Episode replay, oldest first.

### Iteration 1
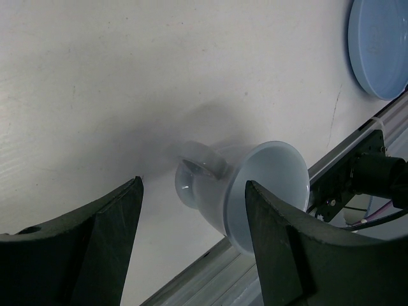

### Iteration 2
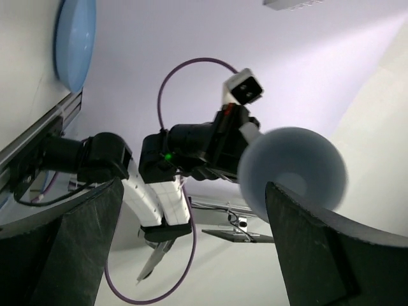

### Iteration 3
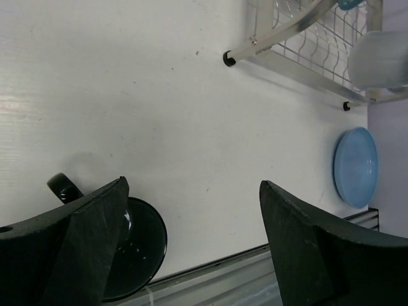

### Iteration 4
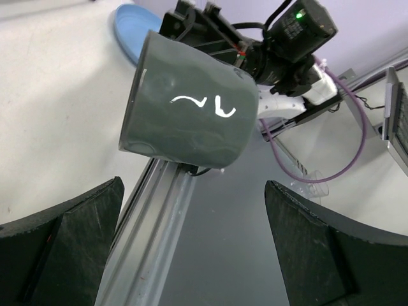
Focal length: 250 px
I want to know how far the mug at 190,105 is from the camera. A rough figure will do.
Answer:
156 mm
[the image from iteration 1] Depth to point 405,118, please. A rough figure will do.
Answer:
504 mm
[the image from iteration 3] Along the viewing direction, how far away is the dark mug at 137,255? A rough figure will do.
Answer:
247 mm
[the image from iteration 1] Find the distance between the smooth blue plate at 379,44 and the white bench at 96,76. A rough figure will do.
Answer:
449 mm
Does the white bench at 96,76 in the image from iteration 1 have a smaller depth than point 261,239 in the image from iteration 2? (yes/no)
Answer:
yes
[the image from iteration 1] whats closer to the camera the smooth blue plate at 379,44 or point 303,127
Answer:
point 303,127
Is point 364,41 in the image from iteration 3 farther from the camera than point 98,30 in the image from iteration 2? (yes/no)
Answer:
no
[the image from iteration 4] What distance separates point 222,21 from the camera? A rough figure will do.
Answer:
285 mm
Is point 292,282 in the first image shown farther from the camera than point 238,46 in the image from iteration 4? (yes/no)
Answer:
no
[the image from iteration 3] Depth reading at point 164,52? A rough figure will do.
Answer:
335 mm
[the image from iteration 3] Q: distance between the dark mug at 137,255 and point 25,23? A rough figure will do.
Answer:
258 mm
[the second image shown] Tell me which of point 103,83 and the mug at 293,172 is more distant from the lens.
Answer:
point 103,83
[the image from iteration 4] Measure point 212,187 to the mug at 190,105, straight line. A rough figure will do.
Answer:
376 mm
